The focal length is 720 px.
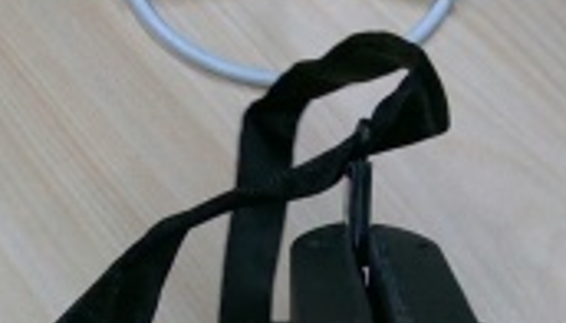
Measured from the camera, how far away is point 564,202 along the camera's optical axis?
0.248 m

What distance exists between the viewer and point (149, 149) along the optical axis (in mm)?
254

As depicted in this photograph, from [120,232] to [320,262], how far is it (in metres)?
0.152

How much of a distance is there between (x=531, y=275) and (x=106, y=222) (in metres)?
0.145

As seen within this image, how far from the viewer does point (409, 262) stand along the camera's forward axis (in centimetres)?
9.9

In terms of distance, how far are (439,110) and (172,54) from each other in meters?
0.159

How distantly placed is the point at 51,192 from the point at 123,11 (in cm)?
7.6

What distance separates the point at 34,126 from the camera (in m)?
0.257

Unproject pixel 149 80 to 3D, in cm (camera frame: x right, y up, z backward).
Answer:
(-4.8, 2.9, -26.6)

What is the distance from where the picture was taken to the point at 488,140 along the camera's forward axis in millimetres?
258

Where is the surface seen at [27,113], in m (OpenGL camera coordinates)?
(-0.091, 0.016, -0.259)

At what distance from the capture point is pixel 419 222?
0.803 feet

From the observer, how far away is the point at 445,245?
242mm

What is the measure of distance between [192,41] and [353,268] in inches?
7.44

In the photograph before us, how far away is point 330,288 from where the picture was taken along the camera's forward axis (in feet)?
0.295

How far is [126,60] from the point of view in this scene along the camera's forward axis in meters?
0.269

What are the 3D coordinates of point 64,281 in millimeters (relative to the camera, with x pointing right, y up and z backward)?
(-72, -40, -234)
